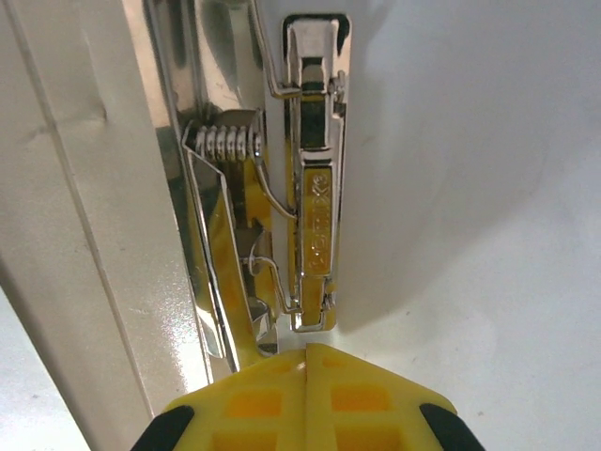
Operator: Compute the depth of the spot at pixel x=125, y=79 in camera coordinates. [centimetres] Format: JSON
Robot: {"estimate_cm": 6.0}
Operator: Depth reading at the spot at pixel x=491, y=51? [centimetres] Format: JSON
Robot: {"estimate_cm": 6.3}
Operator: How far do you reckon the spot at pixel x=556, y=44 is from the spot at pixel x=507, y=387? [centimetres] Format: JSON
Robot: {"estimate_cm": 9.7}
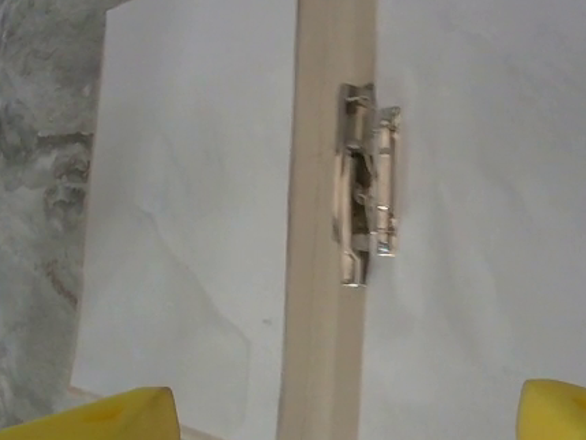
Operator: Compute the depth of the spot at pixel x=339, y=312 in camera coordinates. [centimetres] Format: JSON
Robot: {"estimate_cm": 26.7}
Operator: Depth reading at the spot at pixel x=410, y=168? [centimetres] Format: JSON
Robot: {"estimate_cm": 24.6}
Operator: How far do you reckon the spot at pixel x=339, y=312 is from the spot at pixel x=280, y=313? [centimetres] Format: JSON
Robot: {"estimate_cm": 4.0}
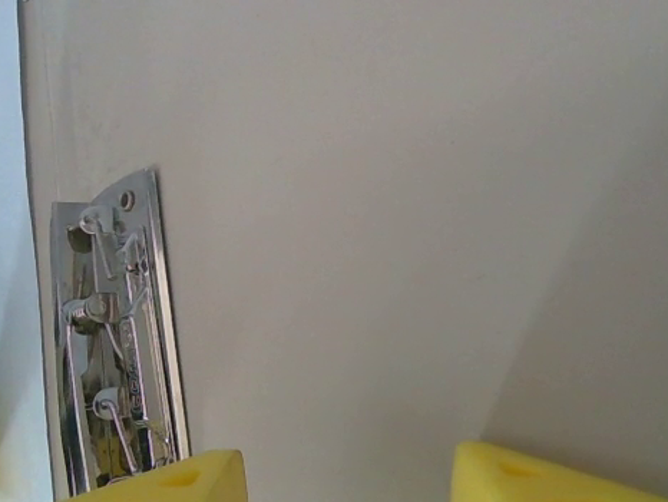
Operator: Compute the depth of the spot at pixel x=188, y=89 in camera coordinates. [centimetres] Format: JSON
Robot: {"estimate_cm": 14.3}
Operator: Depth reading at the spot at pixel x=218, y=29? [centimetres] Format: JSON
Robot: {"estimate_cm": 13.8}
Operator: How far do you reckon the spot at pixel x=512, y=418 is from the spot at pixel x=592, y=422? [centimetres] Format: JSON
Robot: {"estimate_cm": 1.2}
